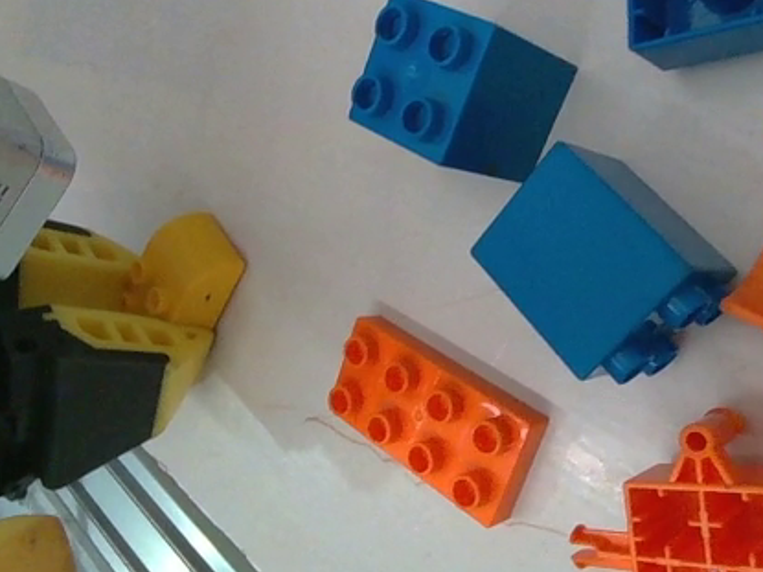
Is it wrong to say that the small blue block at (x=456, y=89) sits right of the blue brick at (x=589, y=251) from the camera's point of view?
yes
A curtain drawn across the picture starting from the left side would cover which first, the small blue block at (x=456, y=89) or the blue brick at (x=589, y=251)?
the small blue block
